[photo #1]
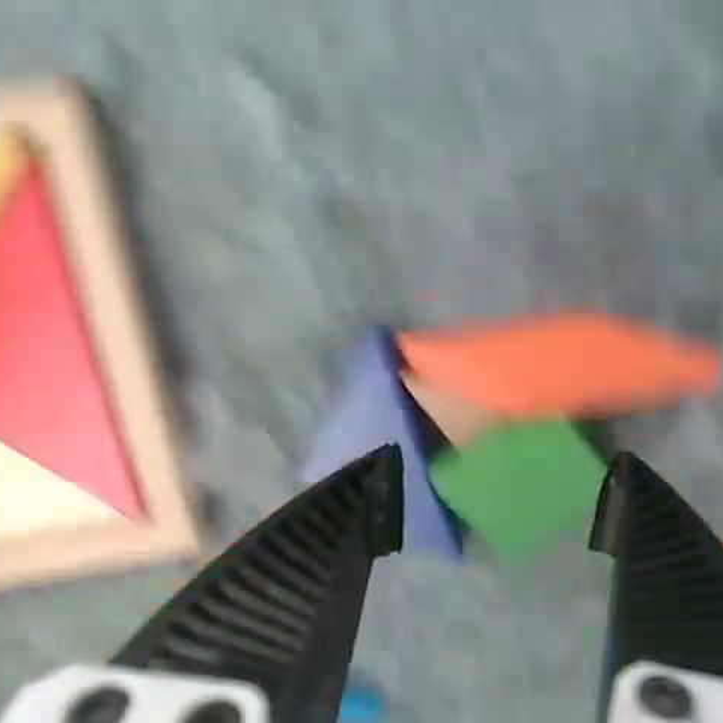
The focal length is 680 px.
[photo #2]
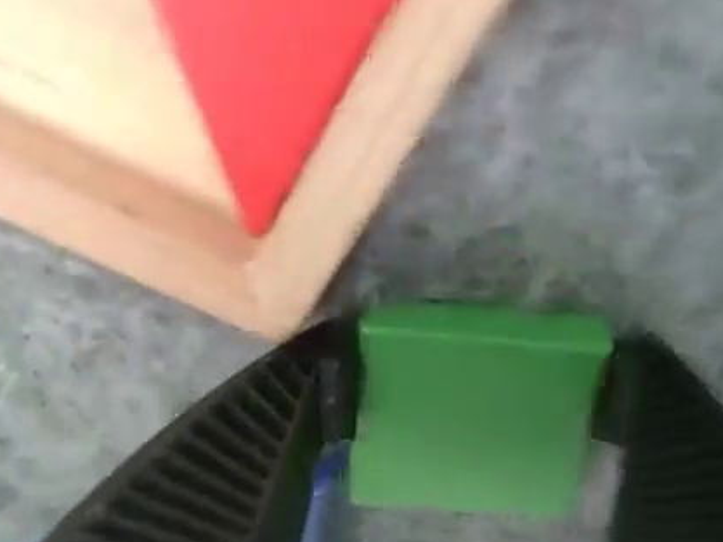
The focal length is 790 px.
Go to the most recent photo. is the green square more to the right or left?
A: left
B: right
B

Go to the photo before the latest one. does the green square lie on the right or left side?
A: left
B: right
B

